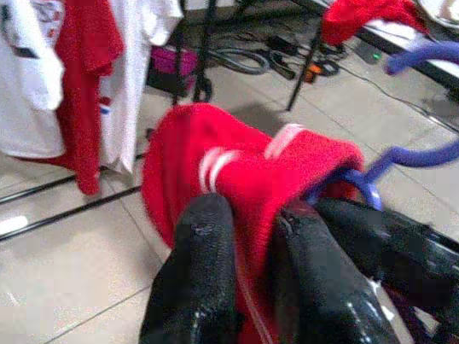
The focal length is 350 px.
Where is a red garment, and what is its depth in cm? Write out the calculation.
Position in the image: (355, 8)
Edges: (322, 21), (415, 9)
Size in pixels = sqrt((415 - 322)^2 + (21 - 9)^2) = 94 px
True size ≈ 16.5 cm
Depth = focal length * true size / size in pixels = 350 * 16.5 / 94 = 61.4 cm
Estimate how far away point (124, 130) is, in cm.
89.4
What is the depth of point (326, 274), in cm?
6.1
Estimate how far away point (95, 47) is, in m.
0.66
